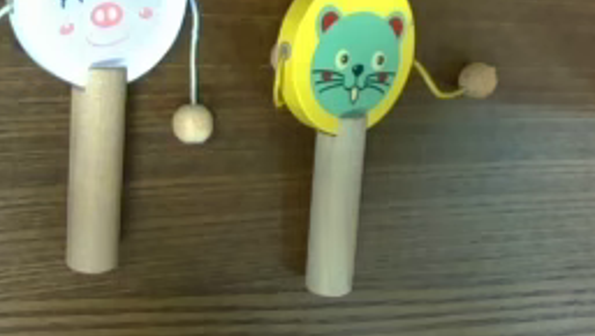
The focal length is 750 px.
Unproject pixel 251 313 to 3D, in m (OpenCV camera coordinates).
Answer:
(-0.016, 0.047, 0.250)

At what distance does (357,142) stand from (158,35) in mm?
69

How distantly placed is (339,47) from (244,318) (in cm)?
9.4

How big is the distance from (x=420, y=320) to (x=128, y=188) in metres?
0.12

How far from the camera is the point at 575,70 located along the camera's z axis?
0.915 ft

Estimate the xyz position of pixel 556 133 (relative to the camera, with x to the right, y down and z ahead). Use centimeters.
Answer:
(9.2, -1.3, 28.3)

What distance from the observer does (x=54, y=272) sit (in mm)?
219

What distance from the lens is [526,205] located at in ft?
0.94

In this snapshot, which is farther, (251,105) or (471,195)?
(471,195)

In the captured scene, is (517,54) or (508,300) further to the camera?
(508,300)

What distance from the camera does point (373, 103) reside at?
9.18 inches

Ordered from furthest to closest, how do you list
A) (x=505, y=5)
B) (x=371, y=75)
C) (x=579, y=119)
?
(x=579, y=119) → (x=505, y=5) → (x=371, y=75)

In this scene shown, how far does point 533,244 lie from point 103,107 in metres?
0.17

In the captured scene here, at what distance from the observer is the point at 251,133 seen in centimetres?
23.4

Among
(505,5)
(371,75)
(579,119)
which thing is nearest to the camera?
(371,75)

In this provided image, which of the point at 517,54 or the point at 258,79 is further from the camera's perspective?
the point at 517,54

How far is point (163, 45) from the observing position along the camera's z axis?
0.673 ft

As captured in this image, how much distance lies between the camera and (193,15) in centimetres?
21.7

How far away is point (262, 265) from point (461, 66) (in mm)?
94

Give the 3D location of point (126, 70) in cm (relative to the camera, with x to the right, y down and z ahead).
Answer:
(-4.7, -2.7, 20.1)

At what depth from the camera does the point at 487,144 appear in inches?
10.68

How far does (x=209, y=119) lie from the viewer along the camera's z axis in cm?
21.8

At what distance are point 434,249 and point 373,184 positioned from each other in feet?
0.12
